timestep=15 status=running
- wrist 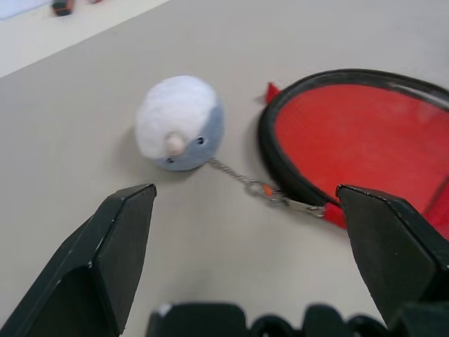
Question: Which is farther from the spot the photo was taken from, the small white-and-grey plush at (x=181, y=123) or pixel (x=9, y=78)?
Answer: pixel (x=9, y=78)

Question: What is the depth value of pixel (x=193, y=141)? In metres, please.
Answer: 0.207 m

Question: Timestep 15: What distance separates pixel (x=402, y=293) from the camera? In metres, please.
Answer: 0.068 m

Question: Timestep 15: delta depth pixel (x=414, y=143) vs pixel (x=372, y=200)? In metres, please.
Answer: 0.155 m

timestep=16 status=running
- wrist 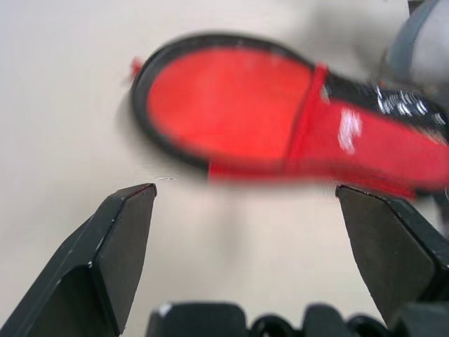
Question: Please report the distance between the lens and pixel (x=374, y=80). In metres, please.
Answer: 0.297 m

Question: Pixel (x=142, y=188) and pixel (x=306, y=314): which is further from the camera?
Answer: pixel (x=142, y=188)

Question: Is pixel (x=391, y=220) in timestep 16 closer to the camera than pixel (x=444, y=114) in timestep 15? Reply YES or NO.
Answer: YES

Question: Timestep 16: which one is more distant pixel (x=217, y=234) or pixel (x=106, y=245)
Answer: pixel (x=217, y=234)

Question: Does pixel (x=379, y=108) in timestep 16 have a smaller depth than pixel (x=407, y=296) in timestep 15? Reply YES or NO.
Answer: NO

